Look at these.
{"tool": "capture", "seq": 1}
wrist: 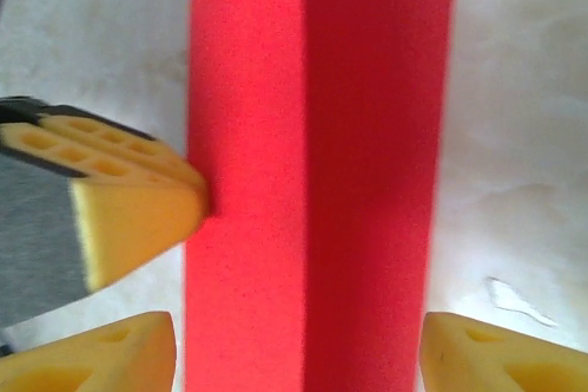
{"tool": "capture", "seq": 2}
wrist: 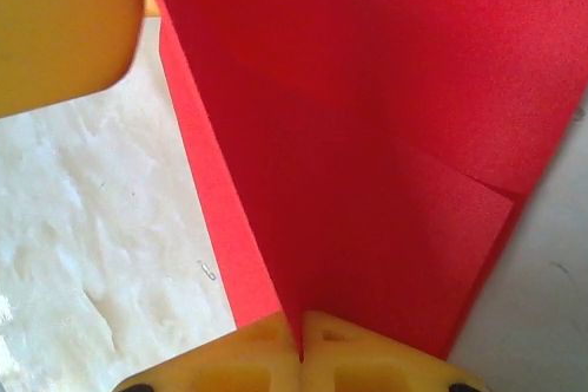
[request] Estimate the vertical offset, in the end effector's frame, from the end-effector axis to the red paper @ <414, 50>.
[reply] 5.6 cm up.
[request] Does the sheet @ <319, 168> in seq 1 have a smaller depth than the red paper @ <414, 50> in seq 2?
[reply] No.
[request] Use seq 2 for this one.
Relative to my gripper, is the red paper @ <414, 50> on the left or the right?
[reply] Right.
